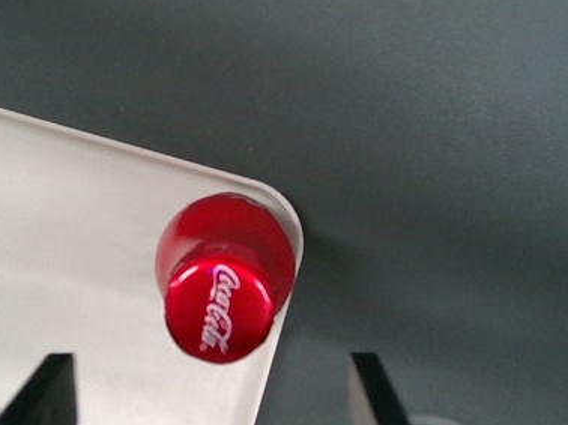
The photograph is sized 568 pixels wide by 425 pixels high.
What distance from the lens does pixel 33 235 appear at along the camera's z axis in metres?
0.308

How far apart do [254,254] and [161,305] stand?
16.5 cm

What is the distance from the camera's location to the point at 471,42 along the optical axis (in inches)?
13.02

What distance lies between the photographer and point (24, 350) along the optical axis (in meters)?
0.310

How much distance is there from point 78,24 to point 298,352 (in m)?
0.218

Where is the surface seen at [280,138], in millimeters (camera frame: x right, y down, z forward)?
(-2, -41, 321)

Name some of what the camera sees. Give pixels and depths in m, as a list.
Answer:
- coke bottle (223, 277): 0.156 m

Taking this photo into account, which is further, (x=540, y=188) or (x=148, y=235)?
(x=540, y=188)

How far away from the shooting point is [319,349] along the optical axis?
0.329 metres

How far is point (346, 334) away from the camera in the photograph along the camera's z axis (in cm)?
33.0

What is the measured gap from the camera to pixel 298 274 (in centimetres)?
32.5

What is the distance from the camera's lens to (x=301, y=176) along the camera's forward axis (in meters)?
0.323

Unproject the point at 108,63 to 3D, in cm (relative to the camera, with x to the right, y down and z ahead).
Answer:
(-9.7, -8.2, 30.9)

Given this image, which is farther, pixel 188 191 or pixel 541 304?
pixel 541 304

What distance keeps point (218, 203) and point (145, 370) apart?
142mm

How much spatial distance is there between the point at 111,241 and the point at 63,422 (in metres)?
0.186

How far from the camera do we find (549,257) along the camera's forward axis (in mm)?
341
